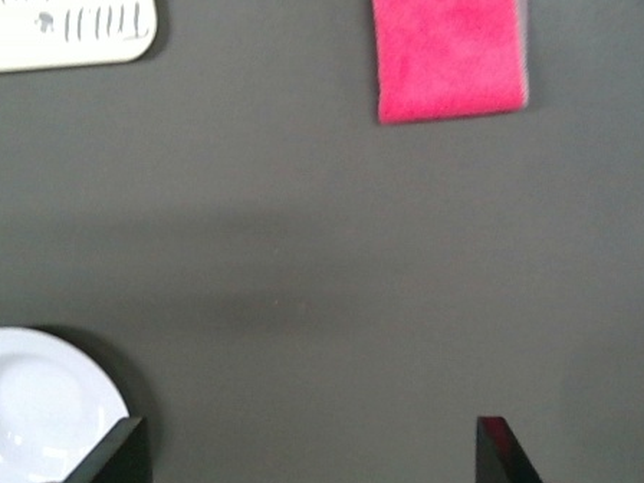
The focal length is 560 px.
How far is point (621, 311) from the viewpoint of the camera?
1.628 feet

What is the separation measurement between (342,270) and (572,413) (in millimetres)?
265

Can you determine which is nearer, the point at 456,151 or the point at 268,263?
the point at 456,151

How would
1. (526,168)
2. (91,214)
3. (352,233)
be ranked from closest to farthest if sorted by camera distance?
1. (526,168)
2. (352,233)
3. (91,214)

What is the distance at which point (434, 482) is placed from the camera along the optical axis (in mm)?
578

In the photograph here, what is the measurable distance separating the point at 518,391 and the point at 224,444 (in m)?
0.313

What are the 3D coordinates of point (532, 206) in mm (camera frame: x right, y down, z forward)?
(185, -31, 481)

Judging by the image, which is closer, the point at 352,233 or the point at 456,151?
the point at 456,151

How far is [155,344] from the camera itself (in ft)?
1.902

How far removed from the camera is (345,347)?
548 millimetres

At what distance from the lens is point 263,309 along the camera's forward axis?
1.802ft

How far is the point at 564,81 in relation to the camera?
0.447m

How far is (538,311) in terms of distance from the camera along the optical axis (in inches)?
20.00

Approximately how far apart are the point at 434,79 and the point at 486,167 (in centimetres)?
8.9

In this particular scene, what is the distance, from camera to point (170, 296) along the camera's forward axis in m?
0.560

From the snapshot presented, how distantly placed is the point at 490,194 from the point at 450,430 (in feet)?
0.802

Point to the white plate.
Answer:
(19,406)

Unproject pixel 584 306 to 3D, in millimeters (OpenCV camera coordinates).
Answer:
(240, 60, 500)
